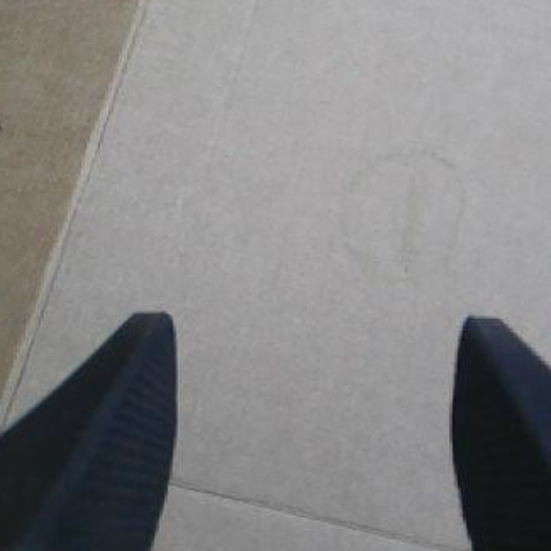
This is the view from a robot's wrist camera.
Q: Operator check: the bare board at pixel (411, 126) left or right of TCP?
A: right
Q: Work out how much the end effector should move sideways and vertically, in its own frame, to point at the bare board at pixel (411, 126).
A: right 4.0 cm, then down 3.5 cm
